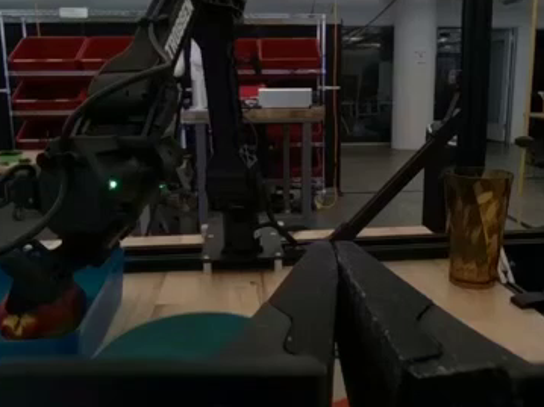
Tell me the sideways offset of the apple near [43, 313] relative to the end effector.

It comes to 9.2 in left.

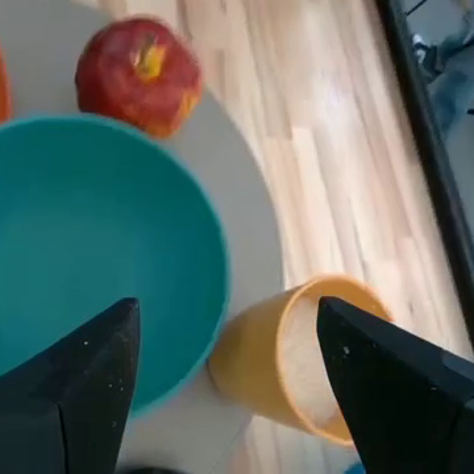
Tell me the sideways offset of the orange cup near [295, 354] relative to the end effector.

It comes to 1.6 in right.

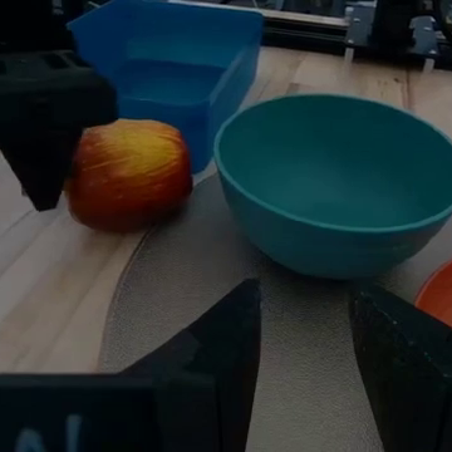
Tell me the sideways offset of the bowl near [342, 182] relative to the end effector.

It comes to 1.5 in right.

